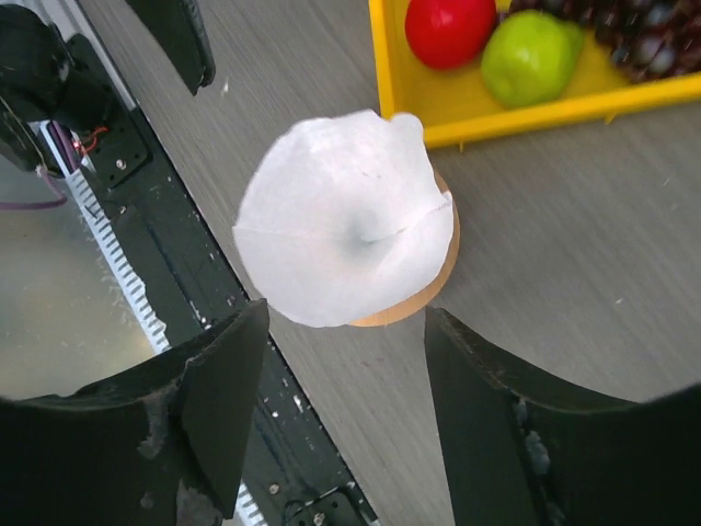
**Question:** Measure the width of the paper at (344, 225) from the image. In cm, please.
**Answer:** 10.3

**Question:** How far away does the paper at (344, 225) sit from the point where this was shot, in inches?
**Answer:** 10.9

